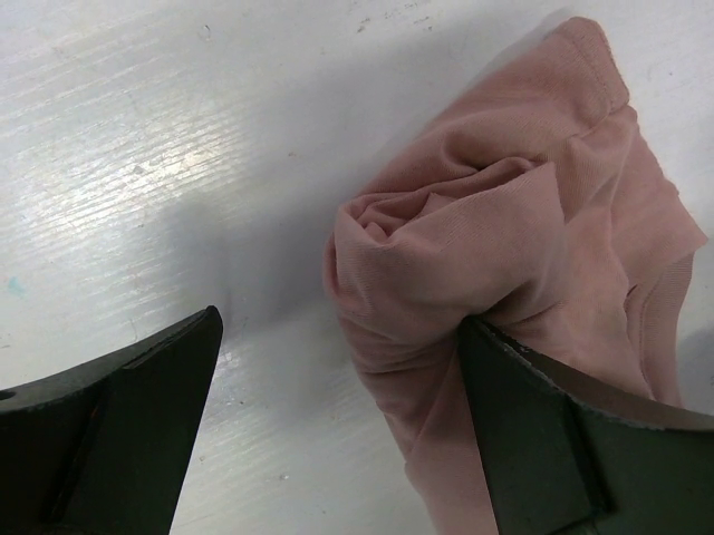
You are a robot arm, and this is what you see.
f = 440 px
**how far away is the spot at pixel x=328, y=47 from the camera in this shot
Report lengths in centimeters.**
14 cm

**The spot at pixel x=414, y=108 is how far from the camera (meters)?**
0.15 m

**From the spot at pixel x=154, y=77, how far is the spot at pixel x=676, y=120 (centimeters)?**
19 cm

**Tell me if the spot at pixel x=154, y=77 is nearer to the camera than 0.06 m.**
No

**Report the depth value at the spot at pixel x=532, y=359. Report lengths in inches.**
4 in

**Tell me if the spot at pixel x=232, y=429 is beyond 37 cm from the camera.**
No

